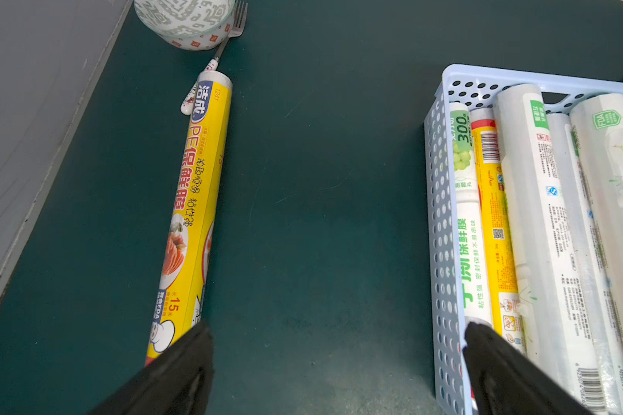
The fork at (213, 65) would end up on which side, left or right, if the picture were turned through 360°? Left
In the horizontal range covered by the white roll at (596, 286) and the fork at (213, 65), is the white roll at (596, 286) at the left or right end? Right
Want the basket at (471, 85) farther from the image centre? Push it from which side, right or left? Left
